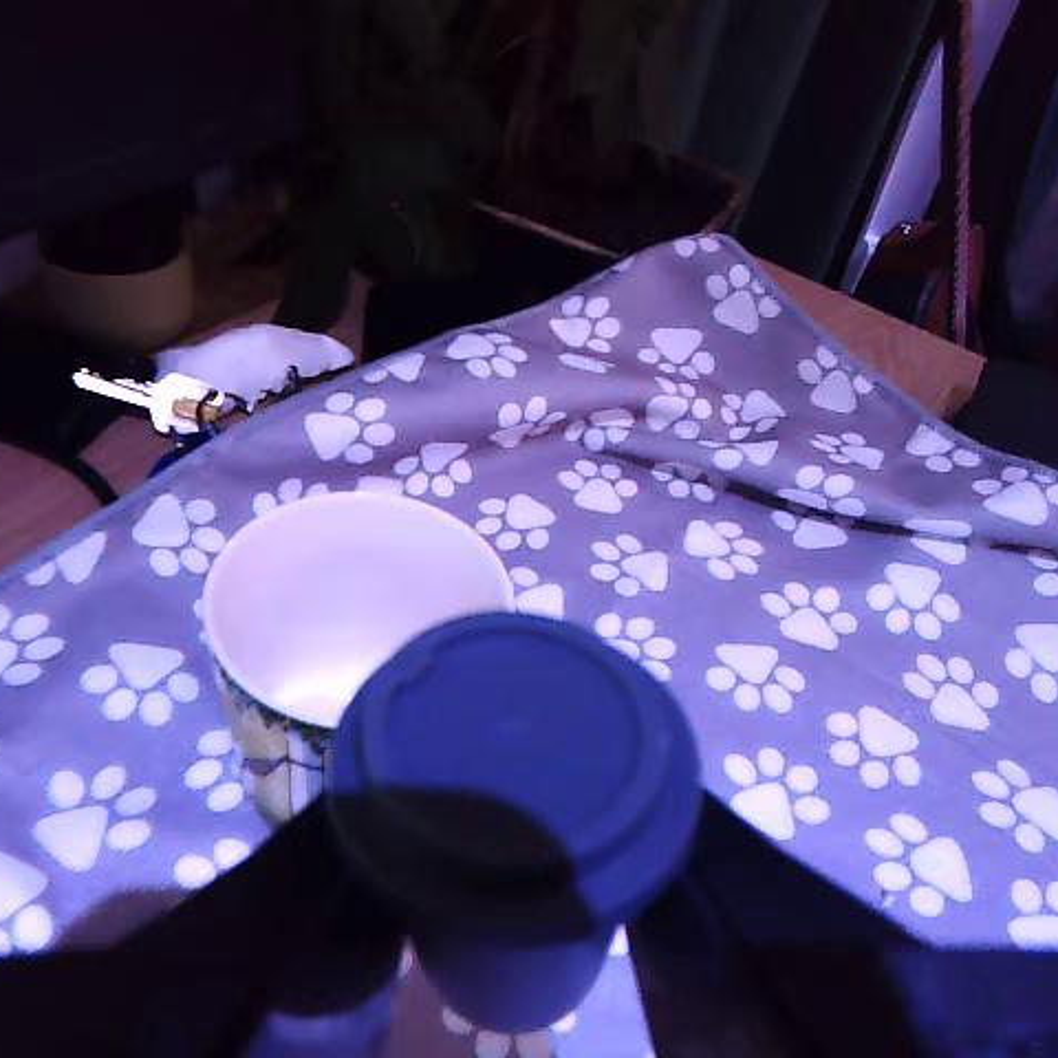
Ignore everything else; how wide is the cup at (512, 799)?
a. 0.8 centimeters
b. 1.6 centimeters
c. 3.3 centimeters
c.
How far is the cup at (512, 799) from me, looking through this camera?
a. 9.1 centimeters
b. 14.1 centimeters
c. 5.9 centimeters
a.
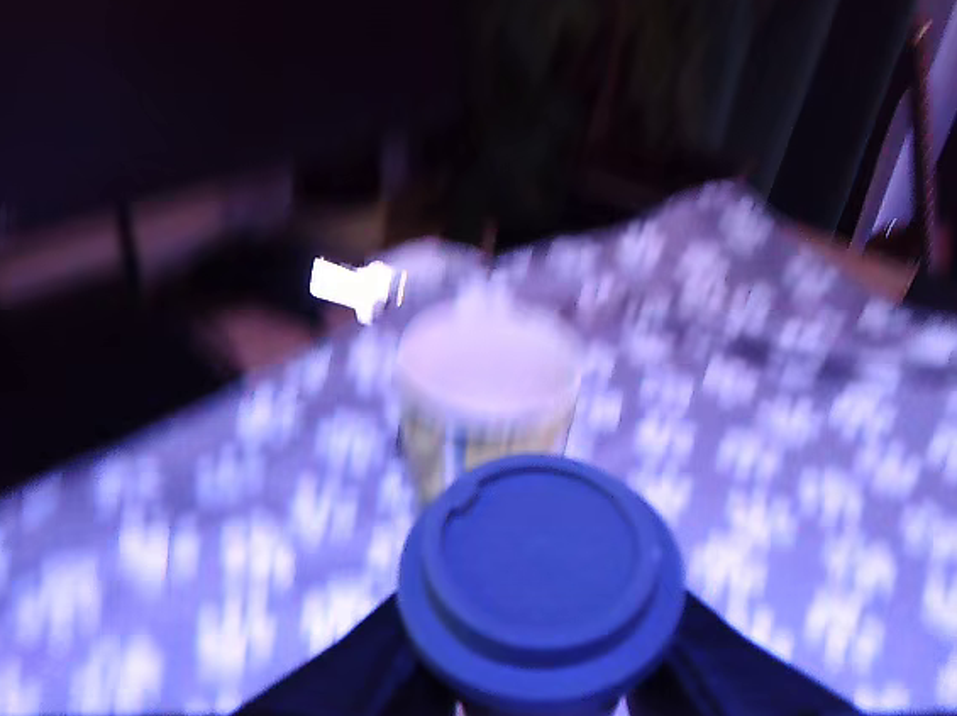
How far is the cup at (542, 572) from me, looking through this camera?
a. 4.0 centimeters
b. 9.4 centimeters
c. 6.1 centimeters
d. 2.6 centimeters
b.
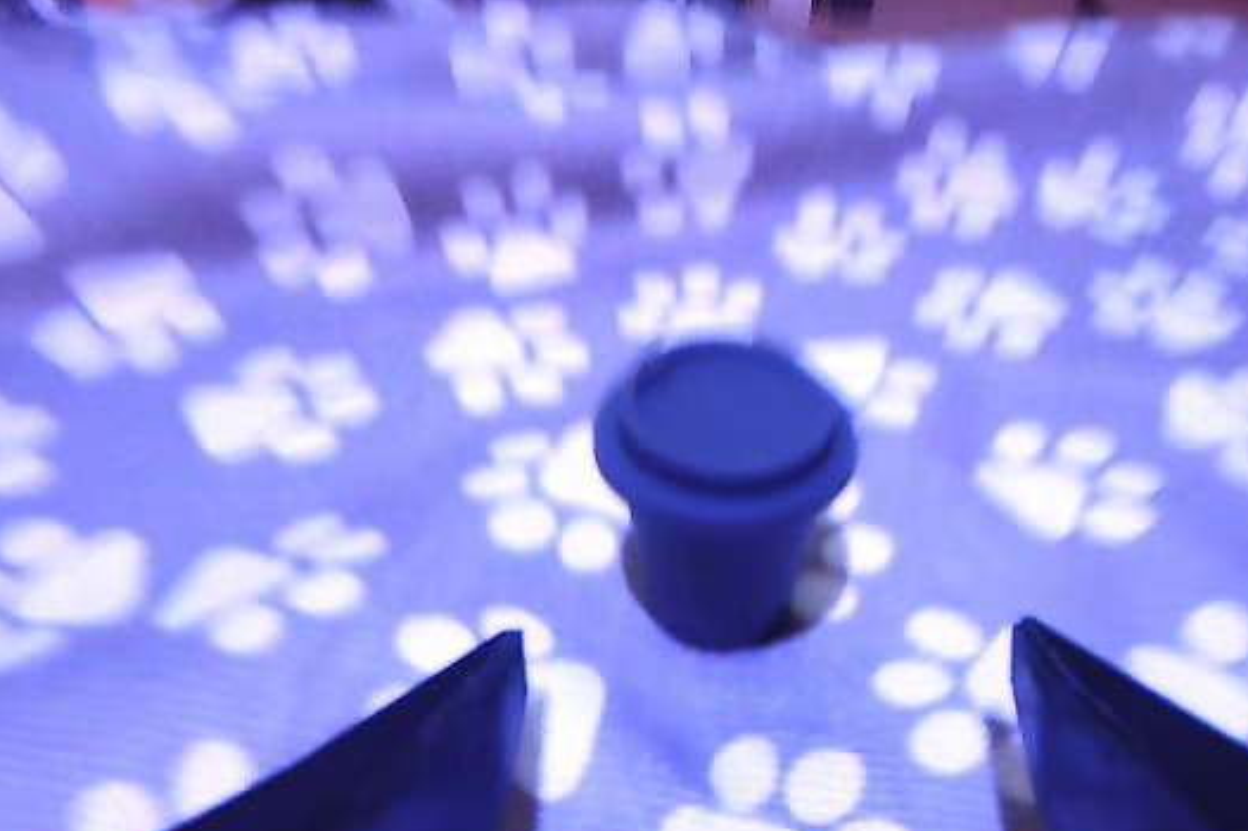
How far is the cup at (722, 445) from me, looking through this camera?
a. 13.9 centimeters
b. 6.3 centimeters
a.
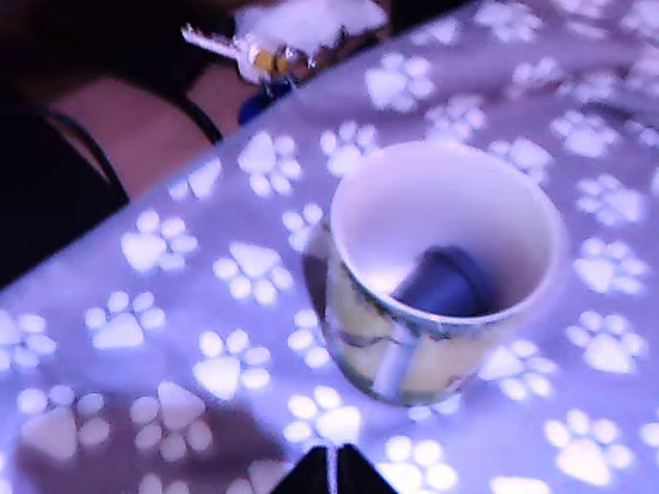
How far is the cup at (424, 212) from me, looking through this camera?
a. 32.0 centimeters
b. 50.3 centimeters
a.
